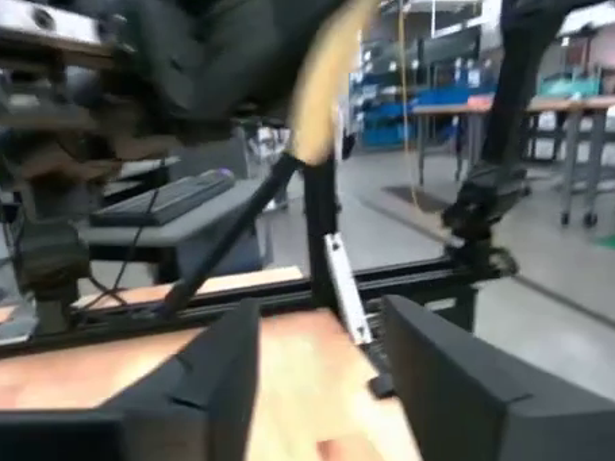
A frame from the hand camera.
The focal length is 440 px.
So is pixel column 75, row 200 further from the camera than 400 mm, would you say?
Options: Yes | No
No
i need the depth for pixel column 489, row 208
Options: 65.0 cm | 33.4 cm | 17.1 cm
65.0 cm
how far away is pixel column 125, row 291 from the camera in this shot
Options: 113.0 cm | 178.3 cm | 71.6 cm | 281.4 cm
71.6 cm
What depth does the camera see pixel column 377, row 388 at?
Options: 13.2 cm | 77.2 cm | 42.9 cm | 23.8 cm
42.9 cm
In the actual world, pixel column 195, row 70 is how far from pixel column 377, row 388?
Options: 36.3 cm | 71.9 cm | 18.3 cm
36.3 cm
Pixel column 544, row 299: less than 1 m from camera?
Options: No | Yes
No
